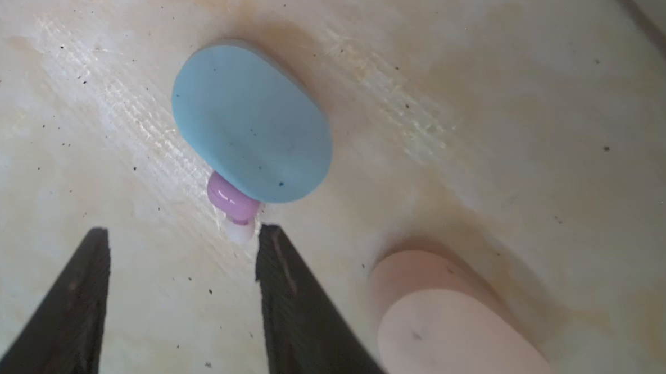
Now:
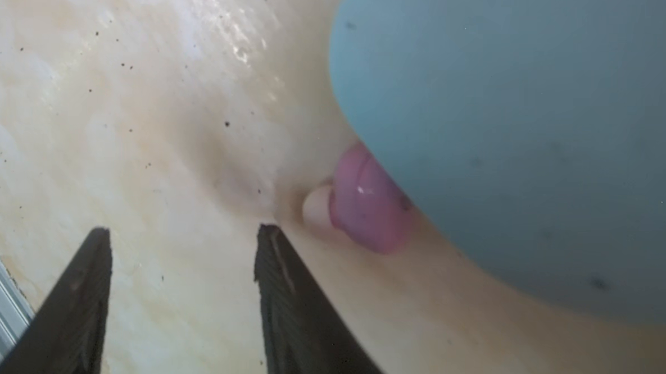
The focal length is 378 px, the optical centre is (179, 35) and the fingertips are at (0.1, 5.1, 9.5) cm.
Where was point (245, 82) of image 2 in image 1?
[142, 138]
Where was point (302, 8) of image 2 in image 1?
[165, 91]
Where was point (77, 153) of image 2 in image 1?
[27, 222]
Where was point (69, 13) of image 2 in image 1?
[22, 115]
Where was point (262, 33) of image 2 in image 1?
[147, 108]
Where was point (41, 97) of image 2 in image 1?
out of view
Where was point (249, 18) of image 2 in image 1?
[140, 101]
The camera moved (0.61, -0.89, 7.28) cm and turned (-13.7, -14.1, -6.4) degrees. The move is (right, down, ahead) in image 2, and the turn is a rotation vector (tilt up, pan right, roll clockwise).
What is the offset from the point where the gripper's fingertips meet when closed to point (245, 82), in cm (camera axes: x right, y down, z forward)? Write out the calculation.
In image 1: (142, 138)
Lens distortion: small, but non-square pixels can throw off triangulation
Depth by eye ≈ 9.6 cm
Right of the camera = (x − centre x) × depth / focal length = (245 − 179) × 9.6 / 378 = 1.7 cm
Down from the camera = (y − centre y) × depth / focal length = (82 − 35) × 9.6 / 378 = 1.2 cm
Offset = (right, down, depth) − fingertips = (1.7, 1.2, 9.6) − (0.1, 5.1, 9.5) = (1.6, -3.9, 0.1) cm
Between the fingers? no
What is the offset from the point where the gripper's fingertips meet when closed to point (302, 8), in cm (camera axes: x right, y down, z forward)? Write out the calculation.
In image 1: (165, 91)
Lens distortion: small
With the camera's turn undone = (165, 91) rotated by (13.7, 14.1, 6.4) degrees = (258, 3)
Shift in x = 258 − 302 = -44 px
Pixels from centre = 258 − 179 = 79 px
Depth = (focal length × move right − pixels from centre × move ahead) / shift = (378 × 0.61 − 79 × 7.28) / (-44) = (230.58 − 575.12) / (-44) = -344.54 / (-44) = 7.8 cm
Right of the camera = (x − centre x) × depth / focal length = (302 − 179) × 7.8 / 378 = 2.5 cm
Down from the camera = (y − centre y) × depth / focal length = (8 − 35) × 7.8 / 378 = -0.6 cm
Offset = (right, down, depth) − fingertips = (2.5, -0.6, 7.8) − (0.1, 5.1, 9.5) = (2.4, -5.7, -1.7) cm
Between the fingers? no
